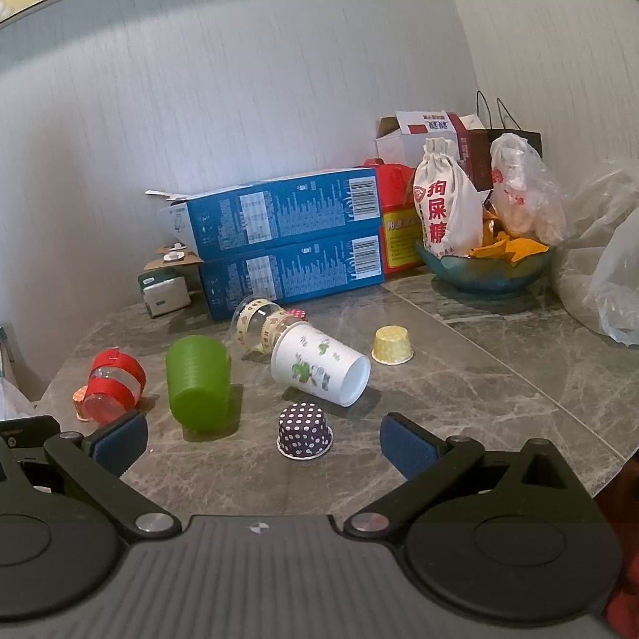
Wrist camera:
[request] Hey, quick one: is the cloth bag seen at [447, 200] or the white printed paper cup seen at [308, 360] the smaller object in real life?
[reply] white printed paper cup
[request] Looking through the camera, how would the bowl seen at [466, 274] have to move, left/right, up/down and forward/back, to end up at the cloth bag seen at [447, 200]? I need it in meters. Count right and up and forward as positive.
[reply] (-0.018, 0.107, 0.006)
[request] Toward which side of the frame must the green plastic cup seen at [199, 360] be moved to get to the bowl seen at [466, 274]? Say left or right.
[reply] right
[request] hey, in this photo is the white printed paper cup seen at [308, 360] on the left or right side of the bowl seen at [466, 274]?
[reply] left
